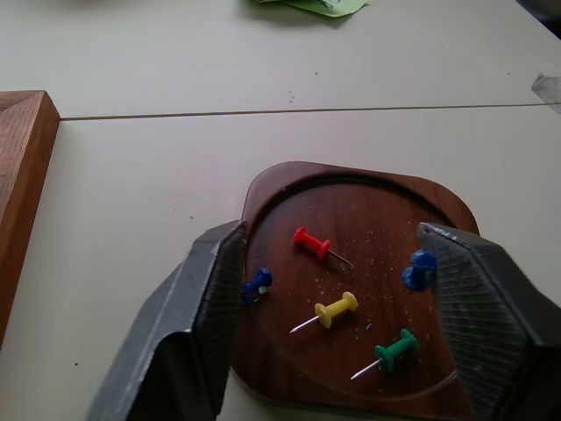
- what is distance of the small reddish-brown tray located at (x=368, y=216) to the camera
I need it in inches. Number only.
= 6.3
